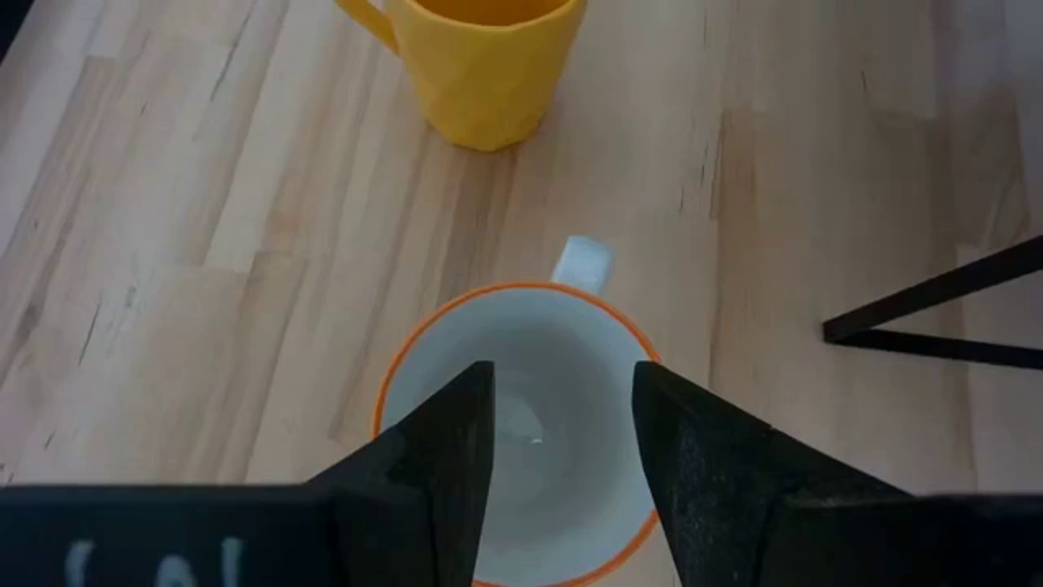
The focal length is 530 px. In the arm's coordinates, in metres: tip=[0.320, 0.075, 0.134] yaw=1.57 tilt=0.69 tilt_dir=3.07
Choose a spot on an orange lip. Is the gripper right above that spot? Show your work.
Orange lip: at (538, 286)
Going straight down, the gripper lands at: (532, 445)
Gap right in the image ≈ -0.004 m
Gap up in the image ≈ 0.037 m
Image right, in the arm's axes = (cos(yaw), sin(yaw)) = (cos(1.57), sin(1.57)) = (0.001, 1.000)
Image up, in the arm's axes = (-sin(yaw), cos(yaw)) = (-1.000, 0.001)
Move = gap right · image right + gap up · image up = -0.004 · (0.001, 1.000) + 0.037 · (-1.000, 0.001) = (-0.037, -0.004) m
New position = tip + move = (0.320, 0.075) + (-0.037, -0.004) = (0.283, 0.071) m
Distance to move = √((-0.037)² + (-0.004)²) = 0.037 m
Lined up (within 0.02 m)? 0.037 ≥ 0.02, so no
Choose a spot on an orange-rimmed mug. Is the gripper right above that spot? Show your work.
Orange-rimmed mug: at (571, 507)
Going straight down, the gripper lands at: (532, 445)
Gap right in the image ≈ 0.006 m
Gap up in the image ≈ -0.025 m
Image right, in the arm's axes = (cos(yaw), sin(yaw)) = (cos(1.57), sin(1.57)) = (0.001, 1.000)
Image up, in the arm's axes = (-sin(yaw), cos(yaw)) = (-1.000, 0.001)
Move = gap right · image right + gap up · image up = 0.006 · (0.001, 1.000) + (-0.025) · (-1.000, 0.001) = (0.025, 0.006) m
New position = tip + move = (0.320, 0.075) + (0.025, 0.006) = (0.345, 0.081) m
Distance to move = √(0.025² + 0.006²) = 0.026 m
Lined up (within 0.02 m)? 0.026 ≥ 0.02, so no
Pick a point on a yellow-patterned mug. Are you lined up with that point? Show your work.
Yellow-patterned mug: at (483, 48)
Going straight down, the gripper lands at: (532, 445)
Gap right in the image ≈ -0.023 m
Gap up in the image ≈ 0.138 m
Image right, in the arm's axes = (cos(yaw), sin(yaw)) = (cos(1.57), sin(1.57)) = (0.001, 1.000)
Image up, in the arm's axes = (-sin(yaw), cos(yaw)) = (-1.000, 0.001)
Move = gap right · image right + gap up · image up = -0.023 · (0.001, 1.000) + 0.138 · (-1.000, 0.001) = (-0.138, -0.023) m
New position = tip + move = (0.320, 0.075) + (-0.138, -0.023) = (0.182, 0.052) m
Distance to move = √((-0.138)² + (-0.023)²) = 0.140 m
Lined up (within 0.02 m)? 0.140 ≥ 0.02, so no
